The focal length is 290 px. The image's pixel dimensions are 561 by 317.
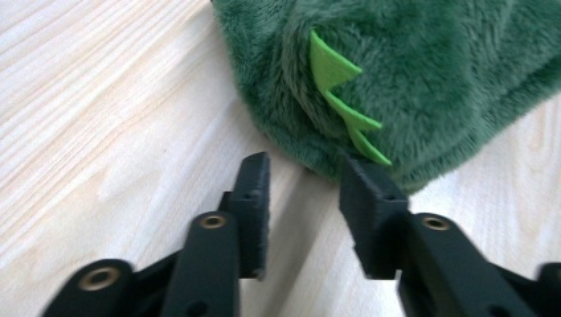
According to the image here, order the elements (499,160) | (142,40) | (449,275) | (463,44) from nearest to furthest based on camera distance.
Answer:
(449,275) → (463,44) → (499,160) → (142,40)

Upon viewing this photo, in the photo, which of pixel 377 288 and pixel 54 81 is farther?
pixel 54 81

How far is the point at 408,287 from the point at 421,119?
0.059m

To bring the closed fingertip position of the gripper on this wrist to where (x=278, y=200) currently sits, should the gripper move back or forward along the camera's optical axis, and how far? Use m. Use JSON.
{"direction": "forward", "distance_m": 0.019}

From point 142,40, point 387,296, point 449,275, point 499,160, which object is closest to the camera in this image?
point 449,275

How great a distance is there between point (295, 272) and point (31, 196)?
0.121 metres

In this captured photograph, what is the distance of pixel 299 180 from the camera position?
0.453 ft

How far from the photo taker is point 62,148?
0.449ft

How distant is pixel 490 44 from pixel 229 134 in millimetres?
113

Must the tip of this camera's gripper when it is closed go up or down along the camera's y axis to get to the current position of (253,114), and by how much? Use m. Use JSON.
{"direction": "up", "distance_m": 0.028}

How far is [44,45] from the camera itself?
0.164 metres

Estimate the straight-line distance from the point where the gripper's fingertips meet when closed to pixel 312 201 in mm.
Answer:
24

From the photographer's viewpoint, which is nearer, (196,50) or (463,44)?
(463,44)

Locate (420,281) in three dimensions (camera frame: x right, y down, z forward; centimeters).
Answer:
(3.3, 2.9, 6.8)

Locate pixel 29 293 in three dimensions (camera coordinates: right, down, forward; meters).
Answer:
(-0.096, 0.052, 0.110)

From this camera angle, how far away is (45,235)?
11.9 centimetres

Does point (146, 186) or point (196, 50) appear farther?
point (196, 50)

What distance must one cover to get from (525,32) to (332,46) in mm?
65

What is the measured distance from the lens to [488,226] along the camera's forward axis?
13.4 cm

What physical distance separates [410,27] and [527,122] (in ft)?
0.396

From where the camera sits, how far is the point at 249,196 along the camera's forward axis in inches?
3.01

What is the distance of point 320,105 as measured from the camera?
11.2 cm

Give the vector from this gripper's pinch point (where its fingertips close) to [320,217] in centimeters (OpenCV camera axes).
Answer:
(0.9, 1.9, 1.7)

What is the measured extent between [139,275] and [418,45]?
107mm

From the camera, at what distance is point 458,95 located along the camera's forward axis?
0.100m

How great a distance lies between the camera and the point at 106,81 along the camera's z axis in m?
0.156

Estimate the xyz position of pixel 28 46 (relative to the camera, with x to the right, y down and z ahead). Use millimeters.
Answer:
(-144, -64, 163)
